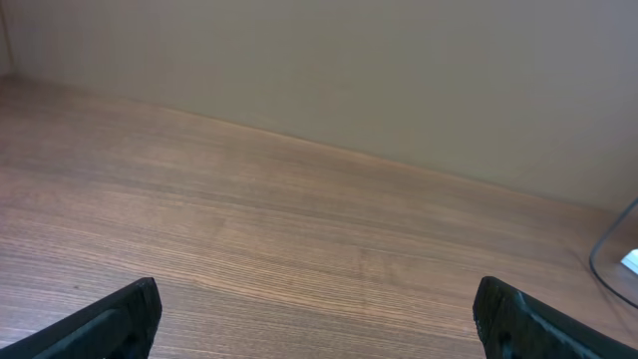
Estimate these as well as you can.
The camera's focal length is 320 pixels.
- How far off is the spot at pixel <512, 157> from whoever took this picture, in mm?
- 636 mm.
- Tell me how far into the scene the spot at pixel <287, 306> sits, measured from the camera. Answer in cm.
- 29.4 cm.
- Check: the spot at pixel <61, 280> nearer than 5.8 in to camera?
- No.
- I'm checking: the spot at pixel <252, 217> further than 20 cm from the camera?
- Yes.
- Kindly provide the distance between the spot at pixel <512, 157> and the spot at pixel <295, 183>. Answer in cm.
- 45.0 cm.
